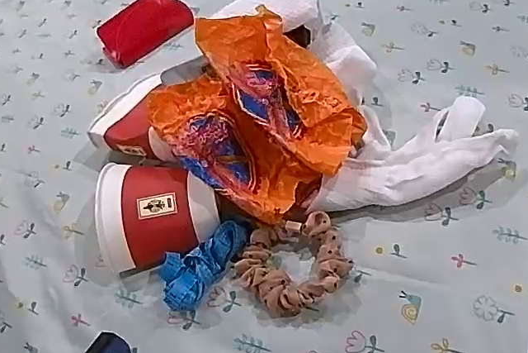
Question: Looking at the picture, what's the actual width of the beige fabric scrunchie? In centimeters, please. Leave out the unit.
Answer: 7.0

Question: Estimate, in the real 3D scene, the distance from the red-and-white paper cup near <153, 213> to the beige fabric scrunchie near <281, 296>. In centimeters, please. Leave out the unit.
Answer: 10.4

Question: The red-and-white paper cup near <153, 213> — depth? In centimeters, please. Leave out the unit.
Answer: 33.0

